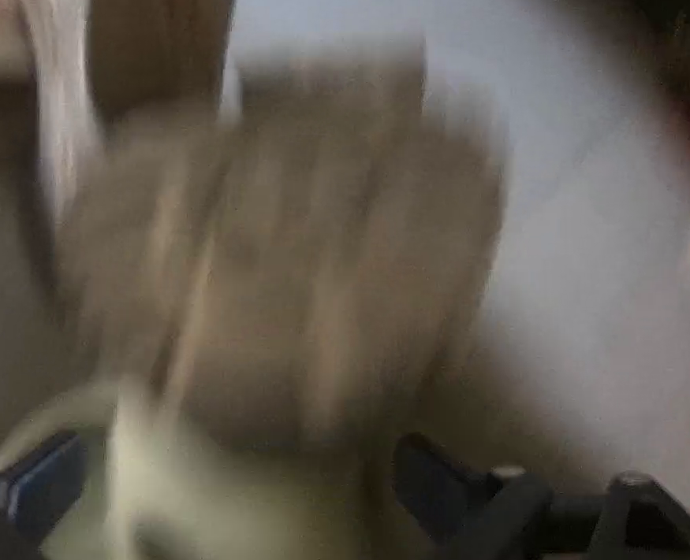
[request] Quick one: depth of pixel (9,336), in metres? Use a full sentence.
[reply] Pixel (9,336) appears at a camera distance of 0.195 m.
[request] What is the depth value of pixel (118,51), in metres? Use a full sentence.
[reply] The camera sees pixel (118,51) at a depth of 0.179 m.
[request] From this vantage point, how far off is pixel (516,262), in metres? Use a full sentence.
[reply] The camera is separated from pixel (516,262) by 0.408 m.
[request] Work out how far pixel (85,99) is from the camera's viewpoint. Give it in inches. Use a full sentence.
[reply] Seen from the camera, pixel (85,99) lies at a depth of 6.6 in.
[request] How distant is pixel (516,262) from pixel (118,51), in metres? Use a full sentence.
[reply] The vector from pixel (118,51) to pixel (516,262) has a length of 0.310 m.
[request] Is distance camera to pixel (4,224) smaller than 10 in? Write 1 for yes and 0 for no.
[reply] 1
